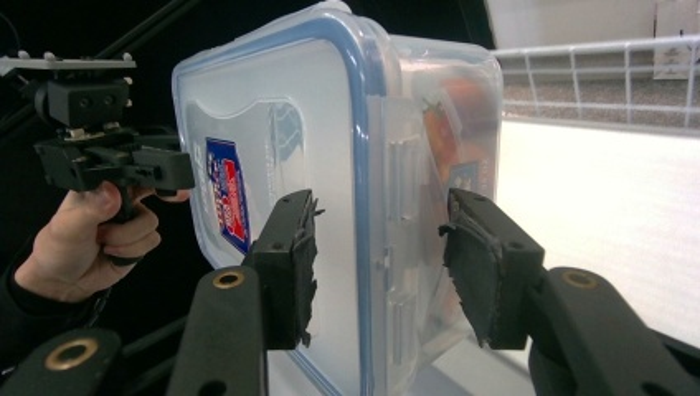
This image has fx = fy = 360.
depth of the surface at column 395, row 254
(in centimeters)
Around 9.5 cm.
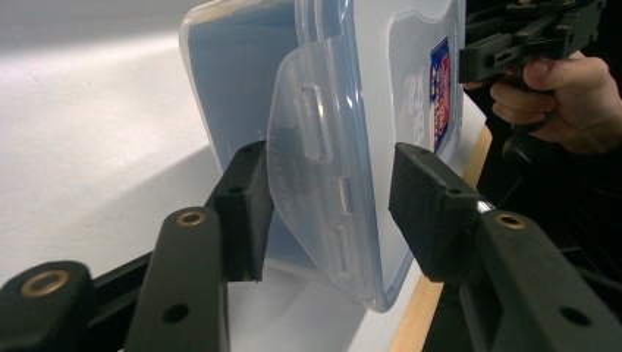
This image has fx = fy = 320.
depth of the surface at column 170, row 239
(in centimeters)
Around 6.8 cm.
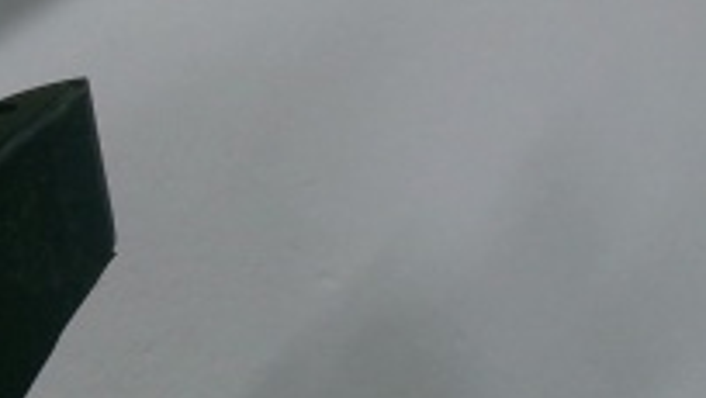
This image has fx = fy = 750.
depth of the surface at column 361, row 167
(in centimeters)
Around 16.4 cm.
